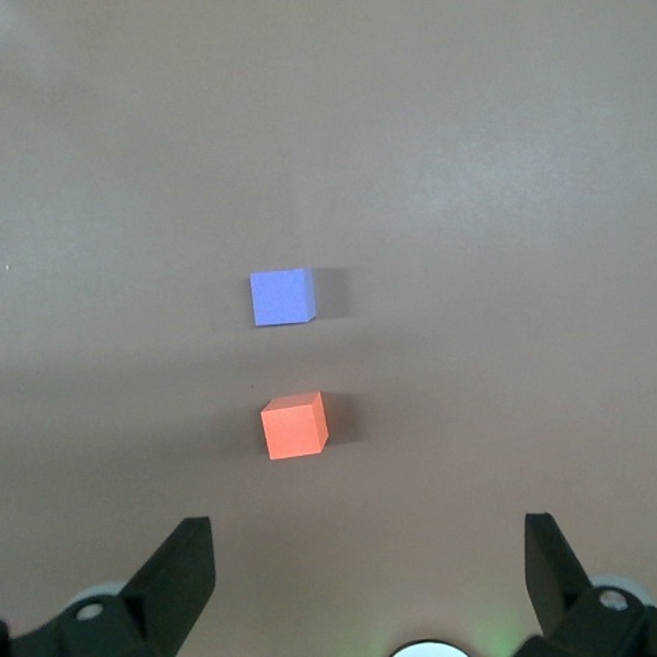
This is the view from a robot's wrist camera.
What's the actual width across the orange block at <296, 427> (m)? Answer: 0.070
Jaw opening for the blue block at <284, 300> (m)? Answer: 0.067
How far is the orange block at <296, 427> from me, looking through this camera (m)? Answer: 0.621
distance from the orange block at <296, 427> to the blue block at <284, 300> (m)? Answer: 0.150
